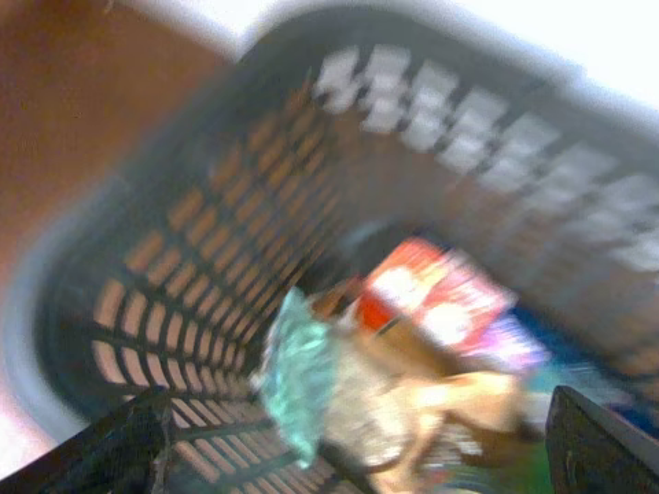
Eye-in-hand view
The segment joining the red box at (430, 297) and the teal crinkly bag at (294, 378) has a length of 6 in.
Of the surface at (159, 310) and the teal crinkly bag at (294, 378), the more distant from the viewpoint is the teal crinkly bag at (294, 378).
The red box at (430, 297) lies at roughly 16 in from the camera.
